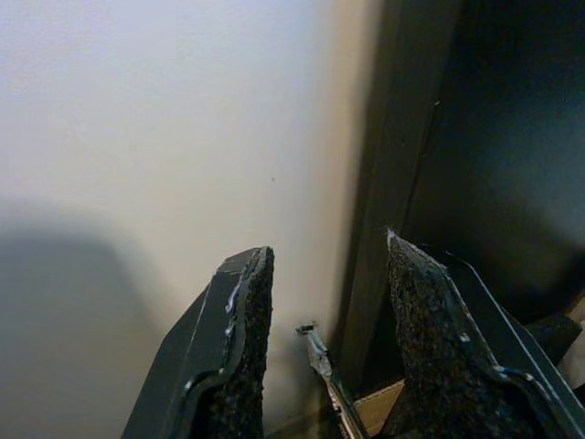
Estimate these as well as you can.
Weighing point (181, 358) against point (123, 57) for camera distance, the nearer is point (181, 358).
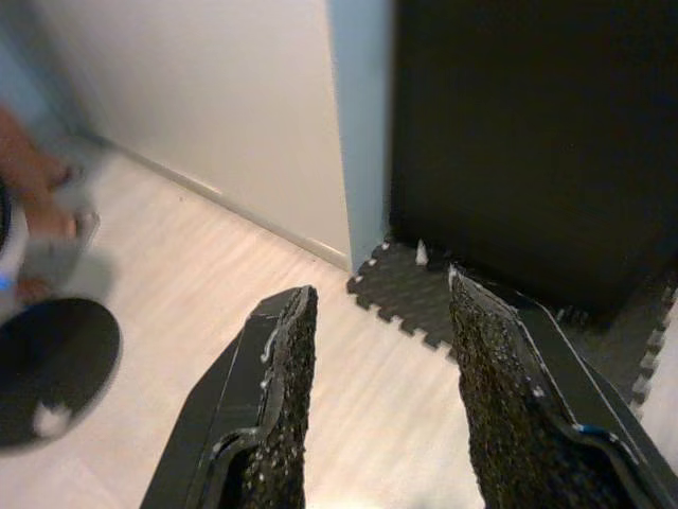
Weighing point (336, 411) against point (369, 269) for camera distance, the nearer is point (336, 411).
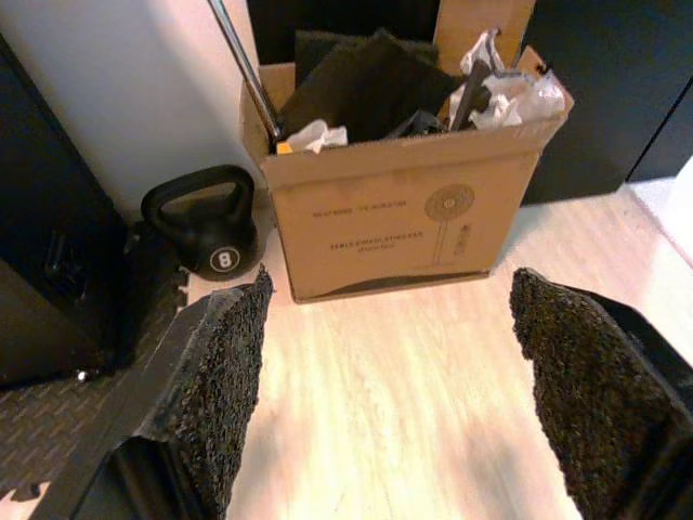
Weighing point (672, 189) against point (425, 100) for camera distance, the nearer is point (425, 100).
